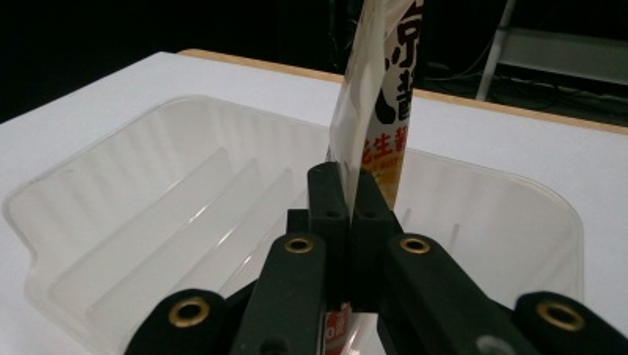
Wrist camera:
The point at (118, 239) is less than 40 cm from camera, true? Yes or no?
yes

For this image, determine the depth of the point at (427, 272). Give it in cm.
6 cm

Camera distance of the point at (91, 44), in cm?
102 cm

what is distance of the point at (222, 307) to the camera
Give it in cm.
6 cm

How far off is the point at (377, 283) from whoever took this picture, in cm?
8 cm

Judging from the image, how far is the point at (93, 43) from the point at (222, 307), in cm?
125 cm

